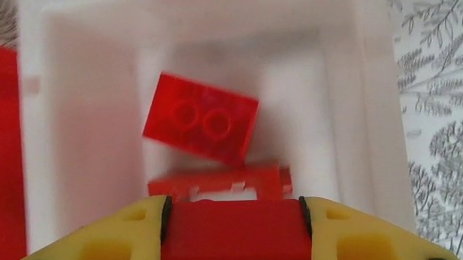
Ranking the objects by how close they appear to the image's bottom edge, closest first, does the smaller red block located at <202, 118> rank above the red brick located at <235, 257>?
no

Imagine walking toward the camera from a point far beyond both objects along its line of sight. Which would you reach first, the smaller red block located at <202, 118> or the red brick located at <235, 257>?
the smaller red block

If the camera may only move in a straight line, which of the red brick located at <235, 257> or the smaller red block located at <202, 118> is the longer trip to bump?
the smaller red block

